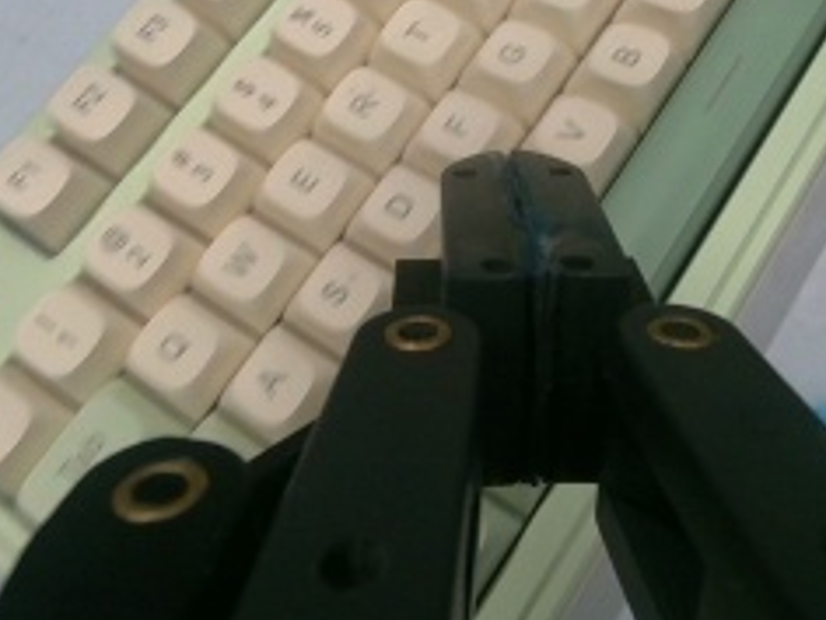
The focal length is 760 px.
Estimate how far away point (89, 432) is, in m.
0.13
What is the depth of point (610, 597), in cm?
13.4
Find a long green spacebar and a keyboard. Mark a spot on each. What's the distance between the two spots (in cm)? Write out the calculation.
Long green spacebar: at (680, 173), depth ≈ 13.3 cm
Keyboard: at (617, 8), depth ≈ 15.3 cm
Difference in the image plane ≈ 3.7 cm
Depth difference = 15.3 - 13.3 = 2.0 cm
Distance = √(difference in the image plane² + depth difference²) = √(3.7² + 2.0²) = 4.2 cm
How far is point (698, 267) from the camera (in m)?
0.13
